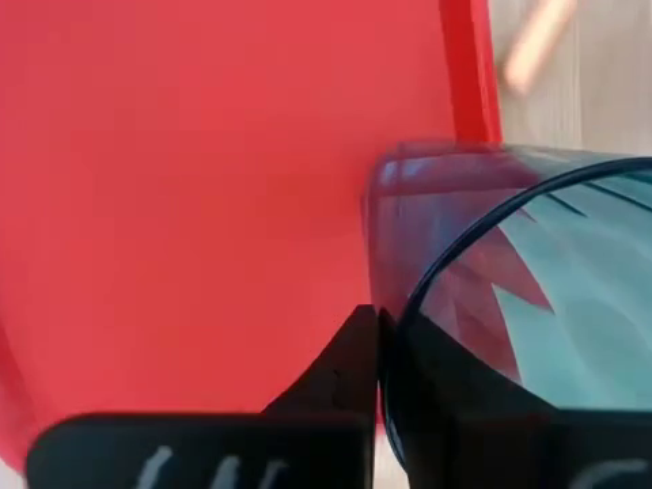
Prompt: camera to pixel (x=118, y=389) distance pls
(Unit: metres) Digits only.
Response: 0.296

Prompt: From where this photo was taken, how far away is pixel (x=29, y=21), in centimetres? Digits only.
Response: 24.6

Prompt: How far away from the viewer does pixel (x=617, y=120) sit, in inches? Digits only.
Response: 11.4

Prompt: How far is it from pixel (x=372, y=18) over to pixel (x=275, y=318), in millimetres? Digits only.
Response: 199

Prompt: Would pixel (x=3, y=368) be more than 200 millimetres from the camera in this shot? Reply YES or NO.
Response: YES

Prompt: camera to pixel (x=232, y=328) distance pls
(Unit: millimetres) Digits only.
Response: 296

